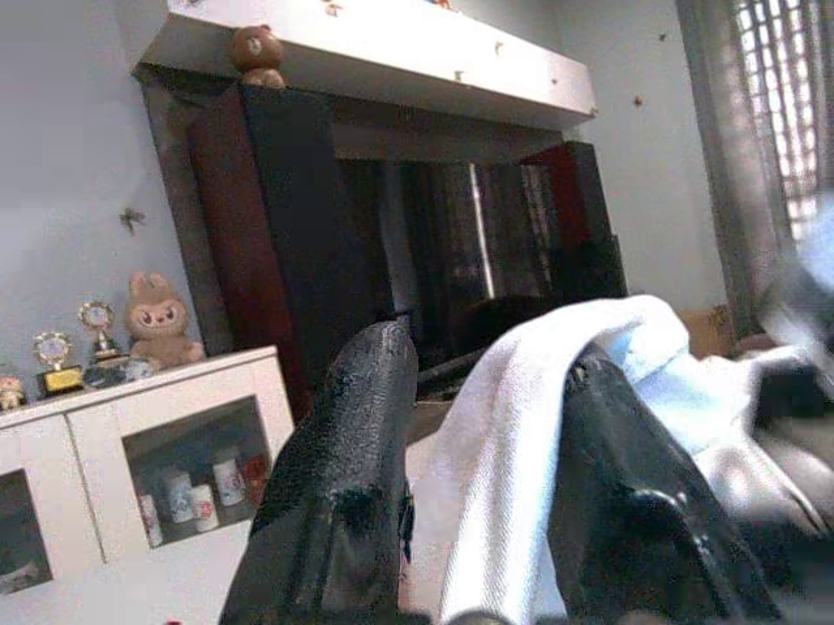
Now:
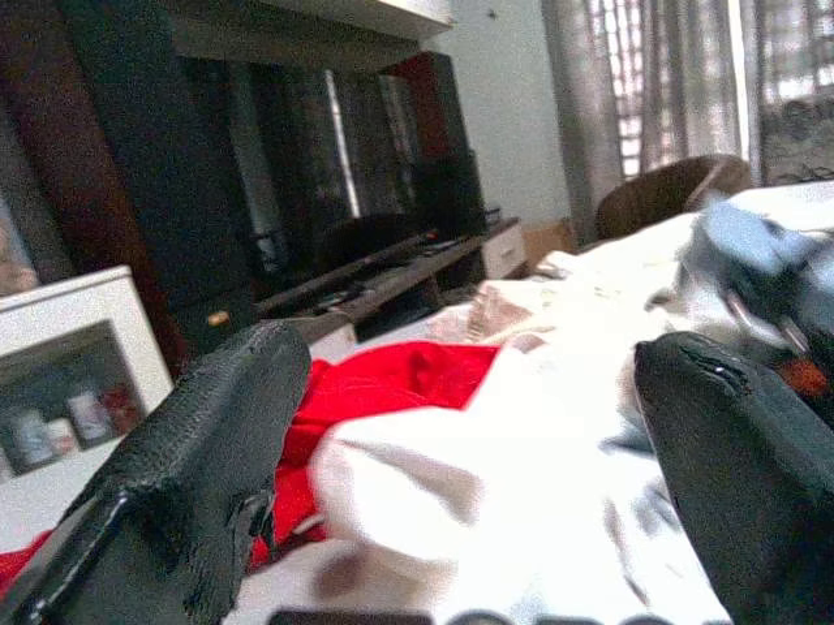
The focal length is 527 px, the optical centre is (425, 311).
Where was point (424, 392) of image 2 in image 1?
hidden
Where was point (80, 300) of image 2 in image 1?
[233, 374]
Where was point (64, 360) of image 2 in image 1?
[216, 429]
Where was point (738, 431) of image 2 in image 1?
on the gripper
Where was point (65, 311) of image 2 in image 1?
[221, 384]
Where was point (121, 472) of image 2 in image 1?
on the gripper
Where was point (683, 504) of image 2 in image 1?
on the gripper
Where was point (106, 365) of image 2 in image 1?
[248, 436]
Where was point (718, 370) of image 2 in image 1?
on the gripper
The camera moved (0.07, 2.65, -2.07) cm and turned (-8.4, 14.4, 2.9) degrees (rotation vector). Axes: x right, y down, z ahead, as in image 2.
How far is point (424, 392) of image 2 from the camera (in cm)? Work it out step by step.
Match in image 1: hidden, so can't triangulate
Estimated depth: about 38.7 cm
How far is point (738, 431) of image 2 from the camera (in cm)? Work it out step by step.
Match in image 1: it moves with the camera, so can't triangulate
Estimated depth: about 7.0 cm
